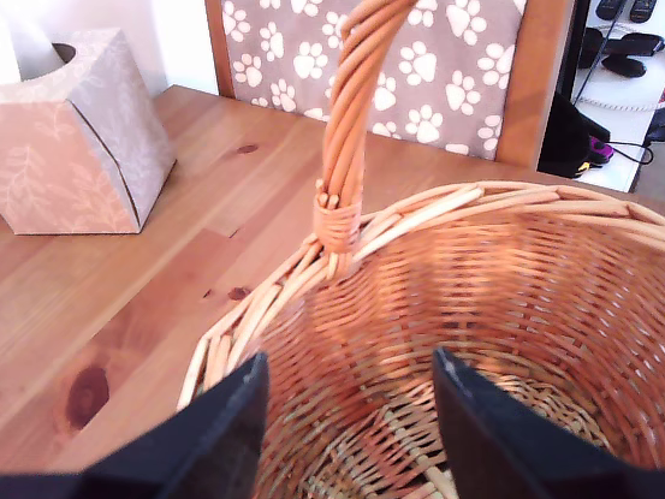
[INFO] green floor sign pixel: Green floor sign not visible
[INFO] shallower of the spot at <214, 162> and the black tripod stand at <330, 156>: Not found
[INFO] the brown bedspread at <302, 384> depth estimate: Can't see any brown bedspread
